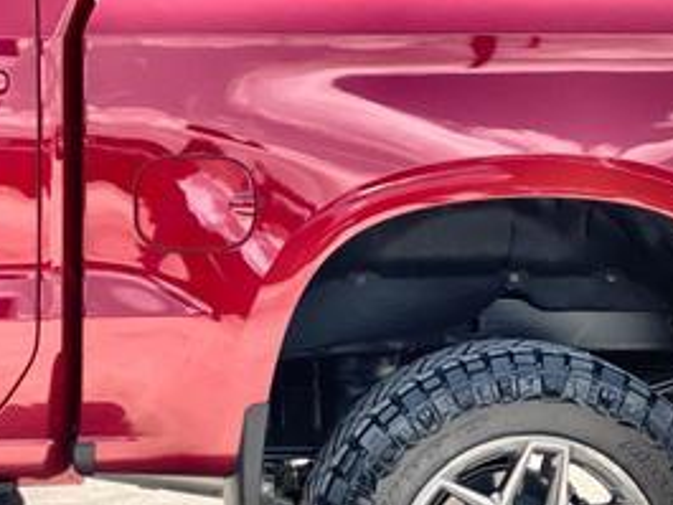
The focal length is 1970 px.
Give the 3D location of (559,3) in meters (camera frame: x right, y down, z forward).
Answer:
(0.44, -0.49, 3.87)

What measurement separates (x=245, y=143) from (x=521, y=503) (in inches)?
39.5

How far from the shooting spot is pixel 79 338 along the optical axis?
3.80 metres

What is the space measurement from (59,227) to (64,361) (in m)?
0.27

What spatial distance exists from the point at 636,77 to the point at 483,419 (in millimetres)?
736

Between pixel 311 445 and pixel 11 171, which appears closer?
pixel 11 171

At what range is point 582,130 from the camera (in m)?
3.86

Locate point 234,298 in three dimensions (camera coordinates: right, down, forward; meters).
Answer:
(-0.20, 0.09, 3.80)

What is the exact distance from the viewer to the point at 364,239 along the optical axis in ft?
13.4

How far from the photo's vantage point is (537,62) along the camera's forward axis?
12.6 feet

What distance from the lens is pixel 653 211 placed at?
3951 mm

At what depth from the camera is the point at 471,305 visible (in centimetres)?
433

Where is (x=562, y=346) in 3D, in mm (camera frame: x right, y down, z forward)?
(467, 194, 4097)

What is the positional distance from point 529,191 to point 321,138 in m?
0.43

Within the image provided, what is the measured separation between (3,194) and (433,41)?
0.87 metres

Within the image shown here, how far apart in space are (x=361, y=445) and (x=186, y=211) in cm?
57

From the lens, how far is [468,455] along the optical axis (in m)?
3.87

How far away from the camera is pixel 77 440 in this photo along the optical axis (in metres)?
3.85

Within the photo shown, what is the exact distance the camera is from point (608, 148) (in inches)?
152
